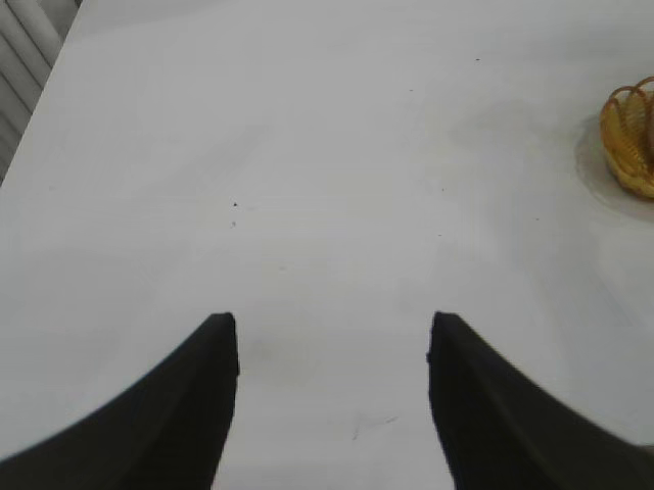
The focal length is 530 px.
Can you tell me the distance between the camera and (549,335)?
35.8 cm

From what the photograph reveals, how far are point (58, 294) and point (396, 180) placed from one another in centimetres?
27.3

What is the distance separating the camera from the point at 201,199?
1.423 feet

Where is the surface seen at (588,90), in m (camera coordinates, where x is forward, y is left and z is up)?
(0.502, -0.240, 0.133)

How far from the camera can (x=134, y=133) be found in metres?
0.480

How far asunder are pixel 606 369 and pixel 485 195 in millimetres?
156

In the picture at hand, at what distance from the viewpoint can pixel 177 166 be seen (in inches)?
17.89

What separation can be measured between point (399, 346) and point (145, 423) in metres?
0.293

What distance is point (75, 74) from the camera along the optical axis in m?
0.530

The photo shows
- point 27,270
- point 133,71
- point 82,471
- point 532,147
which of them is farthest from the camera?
point 133,71

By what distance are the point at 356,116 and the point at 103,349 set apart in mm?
286

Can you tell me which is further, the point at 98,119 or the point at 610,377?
the point at 98,119

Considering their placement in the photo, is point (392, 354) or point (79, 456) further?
point (392, 354)

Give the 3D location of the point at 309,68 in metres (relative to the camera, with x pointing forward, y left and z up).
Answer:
(0.528, 0.024, 0.162)

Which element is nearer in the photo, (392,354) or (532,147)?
(392,354)

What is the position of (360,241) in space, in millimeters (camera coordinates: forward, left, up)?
(407, -20, -8)

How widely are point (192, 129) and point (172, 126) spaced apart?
0.020 m

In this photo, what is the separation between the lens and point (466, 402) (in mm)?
96

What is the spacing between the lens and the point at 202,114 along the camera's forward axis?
1.613 feet

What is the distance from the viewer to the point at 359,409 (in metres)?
0.333

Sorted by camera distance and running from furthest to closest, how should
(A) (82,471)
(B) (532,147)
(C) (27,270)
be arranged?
(B) (532,147), (C) (27,270), (A) (82,471)

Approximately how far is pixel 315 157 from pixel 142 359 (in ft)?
0.701

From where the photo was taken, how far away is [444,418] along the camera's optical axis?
0.110 m
